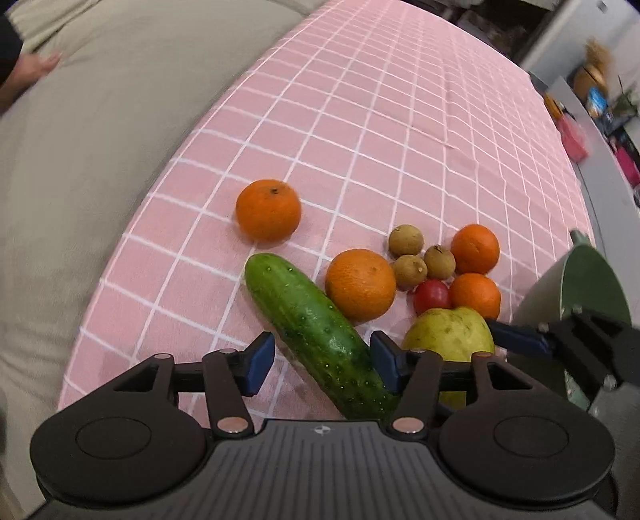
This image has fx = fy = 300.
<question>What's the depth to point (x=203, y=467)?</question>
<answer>approximately 4.5 cm</answer>
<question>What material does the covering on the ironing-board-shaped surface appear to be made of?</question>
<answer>Woven fabric</answer>
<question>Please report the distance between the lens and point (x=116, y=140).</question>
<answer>approximately 21.4 cm</answer>
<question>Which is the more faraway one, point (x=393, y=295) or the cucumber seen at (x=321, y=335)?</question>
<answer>point (x=393, y=295)</answer>
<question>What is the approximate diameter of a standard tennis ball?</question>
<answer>About 6.7 centimetres</answer>
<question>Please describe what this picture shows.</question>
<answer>The picture shows a cucumber, several orange citrus fruits, a yellow-green fruit, a small red item, some small brownish round items and a green mug on a pink surface with a white grid, with a black gripper in the foreground.</answer>
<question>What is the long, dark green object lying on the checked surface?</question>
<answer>It is a cucumber.</answer>
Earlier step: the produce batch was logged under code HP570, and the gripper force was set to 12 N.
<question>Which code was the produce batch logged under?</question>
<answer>HP570</answer>
